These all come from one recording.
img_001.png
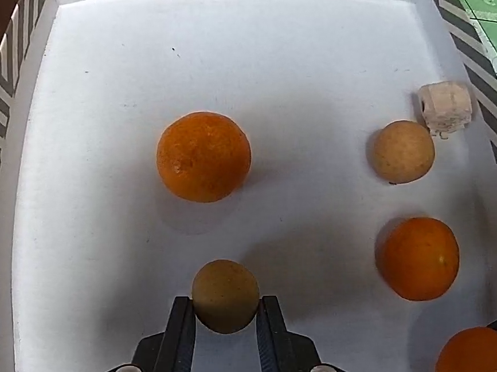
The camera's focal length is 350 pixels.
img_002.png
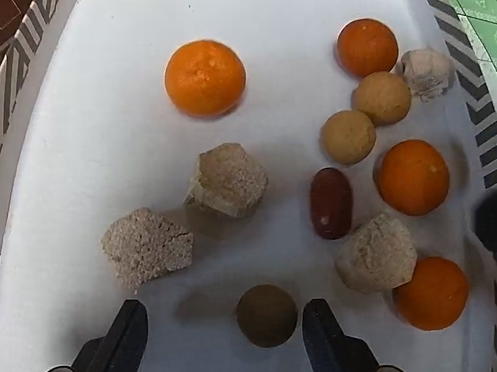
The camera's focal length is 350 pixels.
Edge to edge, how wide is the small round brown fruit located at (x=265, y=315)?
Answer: 22 mm.
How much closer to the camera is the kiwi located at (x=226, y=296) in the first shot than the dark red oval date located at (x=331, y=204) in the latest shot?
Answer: 20 mm.
